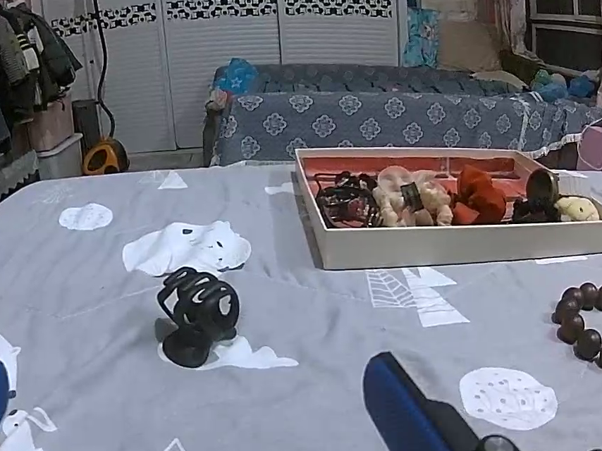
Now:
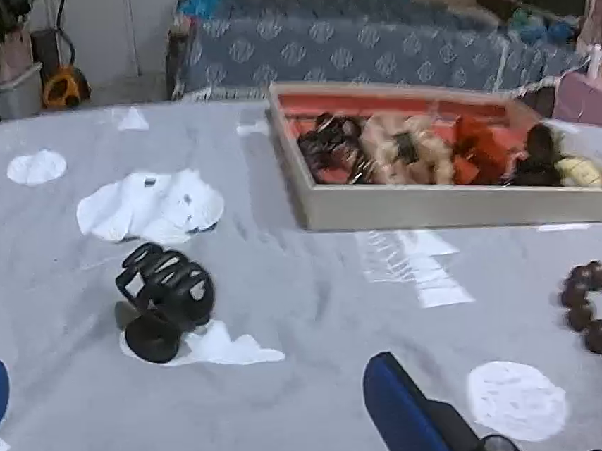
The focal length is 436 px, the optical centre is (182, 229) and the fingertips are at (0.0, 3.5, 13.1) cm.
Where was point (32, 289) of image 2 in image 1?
[81, 312]
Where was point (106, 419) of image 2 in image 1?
[142, 408]
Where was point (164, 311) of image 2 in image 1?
[197, 324]
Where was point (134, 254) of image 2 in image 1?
[172, 275]
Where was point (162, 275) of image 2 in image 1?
[195, 290]
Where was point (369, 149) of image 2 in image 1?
[379, 199]
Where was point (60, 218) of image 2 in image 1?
[107, 258]
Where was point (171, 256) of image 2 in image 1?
[203, 277]
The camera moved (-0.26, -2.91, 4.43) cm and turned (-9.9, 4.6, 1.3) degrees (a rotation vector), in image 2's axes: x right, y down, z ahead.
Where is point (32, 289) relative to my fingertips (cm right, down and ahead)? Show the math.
Same point in image 1: (81, 312)
Lens distortion: small
With the camera's turn undone = (81, 312) rotated by (9.9, -4.6, -1.3) degrees = (47, 239)
Disparity in y = 239 - 289 = -50 px
Pixels from centre = 239 - 229 = 10 px
Depth = (focal length × move down - pixels from centre × move ahead) / disparity = (436 × (-2.91) - 10 × 4.43) / (-50) = (-1268.76 - 44.3) / (-50) = -1313.06 / (-50) = 26.3 cm
Right of the camera ≈ -9.5 cm
Down from the camera ≈ 3.8 cm
Offset = (right, down, depth) - fingertips = (-9.5, 3.8, 26.3) - (0.0, 3.5, 13.1) = (-9.5, 0.3, 13.2) cm
Would the fingertips close on that exact spot? no
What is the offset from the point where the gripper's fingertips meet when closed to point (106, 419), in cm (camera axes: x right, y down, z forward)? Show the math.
Same point in image 1: (142, 408)
Lens distortion: noticeable, but triangulation still works here
With the camera's turn undone = (142, 408) rotated by (9.9, -4.6, -1.3) degrees = (112, 327)
Disparity in y = 327 - 419 = -92 px
Pixels from centre = 327 - 229 = 98 px
Depth = (focal length × move down - pixels from centre × move ahead) / disparity = (436 × (-2.91) - 98 × 4.43) / (-92) = (-1268.76 - 434.14) / (-92) = -1702.9 / (-92) = 18.5 cm
Right of the camera ≈ -3.5 cm
Down from the camera ≈ 8.8 cm
Offset = (right, down, depth) - fingertips = (-3.5, 8.8, 18.5) - (0.0, 3.5, 13.1) = (-3.5, 5.3, 5.4) cm
Would the fingertips close on that exact spot? no
